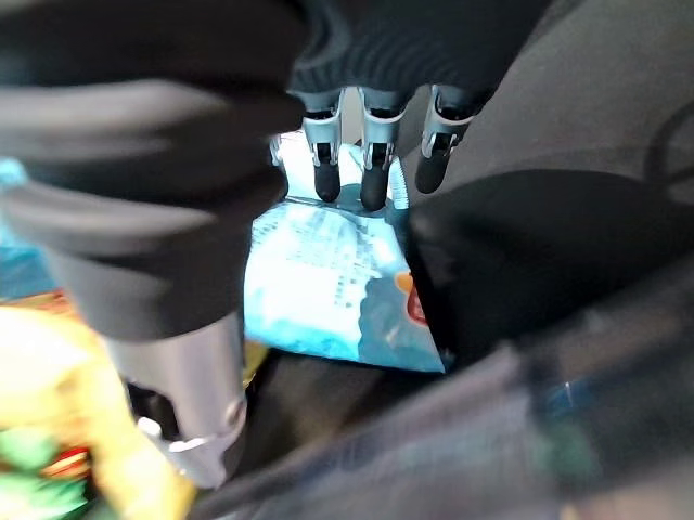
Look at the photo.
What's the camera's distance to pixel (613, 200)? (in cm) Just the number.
13.7
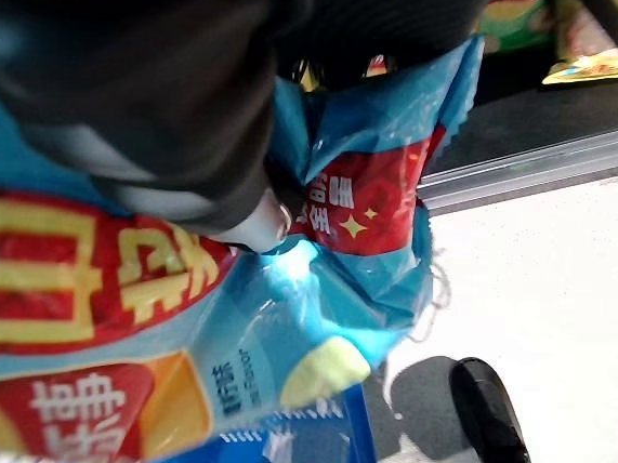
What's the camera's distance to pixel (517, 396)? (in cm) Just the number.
61.6
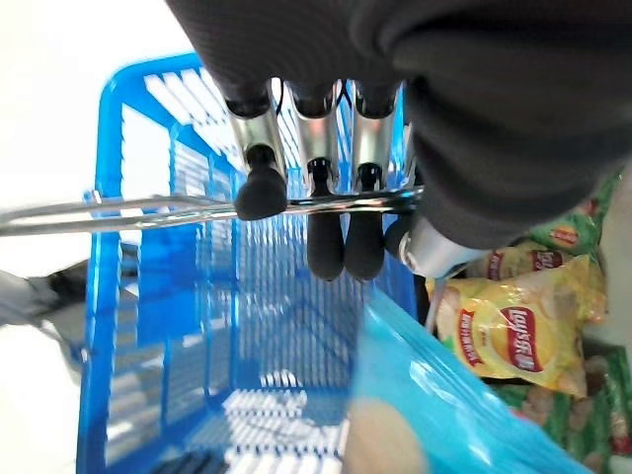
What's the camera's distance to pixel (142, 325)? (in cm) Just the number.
30.6
